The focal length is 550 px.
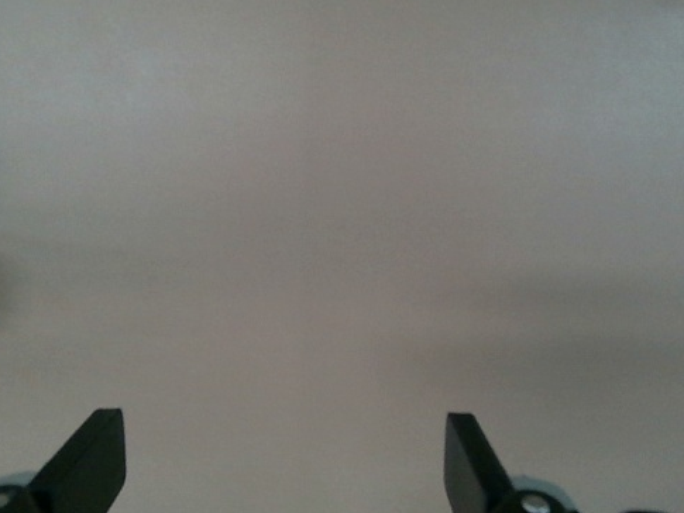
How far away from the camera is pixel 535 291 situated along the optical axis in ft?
1.90

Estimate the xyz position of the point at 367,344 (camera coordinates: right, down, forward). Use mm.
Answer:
(26, 93, 588)

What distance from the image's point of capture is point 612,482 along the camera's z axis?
615 mm

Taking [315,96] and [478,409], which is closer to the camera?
[315,96]

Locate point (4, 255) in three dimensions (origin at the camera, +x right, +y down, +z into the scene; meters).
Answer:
(-0.361, -0.001, 0.570)

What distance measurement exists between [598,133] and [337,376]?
368 millimetres

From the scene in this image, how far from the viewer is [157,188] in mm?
558

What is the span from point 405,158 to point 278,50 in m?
0.17

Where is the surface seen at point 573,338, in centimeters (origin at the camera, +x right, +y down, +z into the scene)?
(24.4, 8.7, 58.7)

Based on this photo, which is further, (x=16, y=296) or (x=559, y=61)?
(x=16, y=296)

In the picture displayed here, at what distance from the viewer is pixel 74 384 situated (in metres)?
0.60

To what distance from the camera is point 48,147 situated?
21.65 inches

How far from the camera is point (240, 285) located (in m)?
0.58

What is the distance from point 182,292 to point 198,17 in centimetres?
28.2

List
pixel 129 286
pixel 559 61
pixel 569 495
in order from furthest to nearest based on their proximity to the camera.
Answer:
pixel 569 495, pixel 129 286, pixel 559 61

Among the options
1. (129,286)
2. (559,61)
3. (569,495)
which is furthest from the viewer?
(569,495)

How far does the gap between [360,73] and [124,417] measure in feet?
1.47

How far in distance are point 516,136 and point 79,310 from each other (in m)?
0.49

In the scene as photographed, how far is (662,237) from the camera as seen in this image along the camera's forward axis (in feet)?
1.86

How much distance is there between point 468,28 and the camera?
53.0 cm

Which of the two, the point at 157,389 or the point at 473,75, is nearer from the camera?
the point at 473,75

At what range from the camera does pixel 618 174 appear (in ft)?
1.82

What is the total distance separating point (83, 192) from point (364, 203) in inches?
11.54
